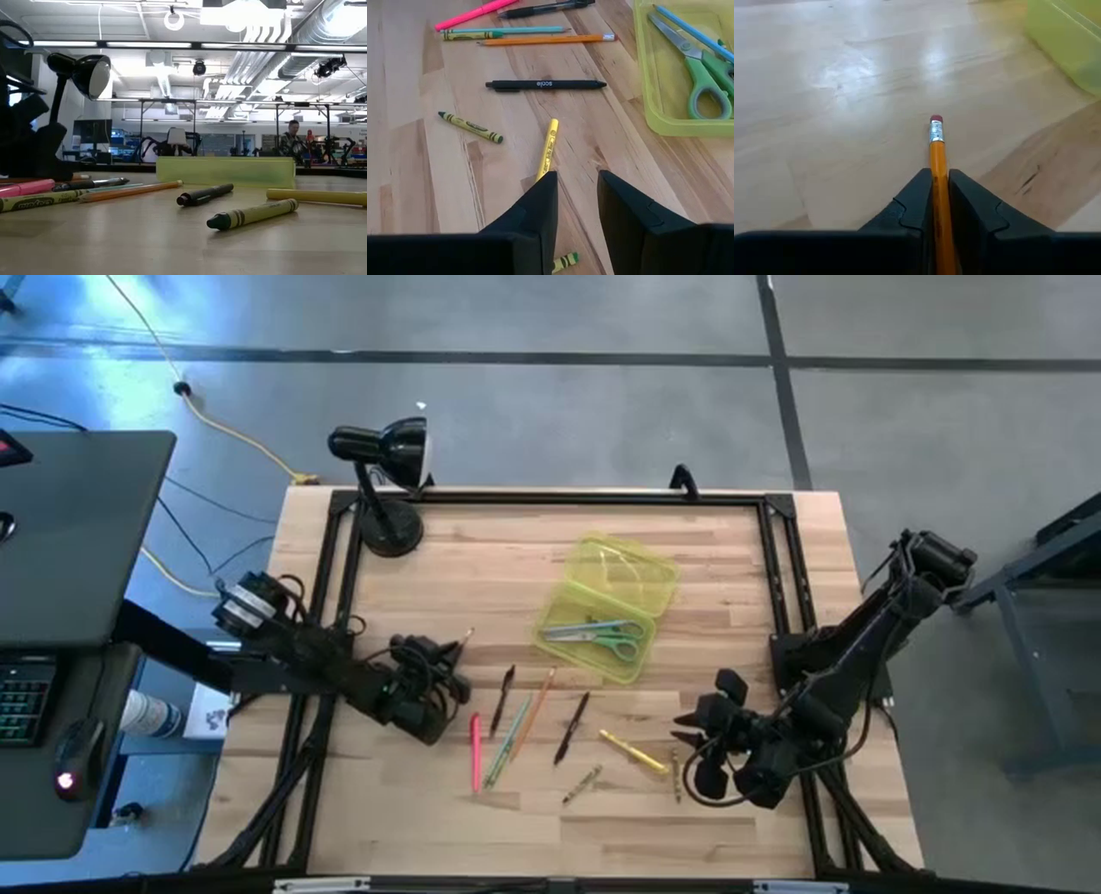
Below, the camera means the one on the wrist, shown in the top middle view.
Q: How far do I shift left or right to line up with the dark green crayon at (x=469, y=127) (inches)? Reply in plain English.
A: About 4.1 inches to the left, I think.
Q: What's the remaining forward stroke to the green-handled scissors at (x=711, y=72) (inches)? Reply in plain English.
A: Something like 7.3 inches.
Q: how far r the fingers from the yellow stick at (x=547, y=149)
Measure in inches. Reply in plain English.
A: Estimated at 5.7 inches.
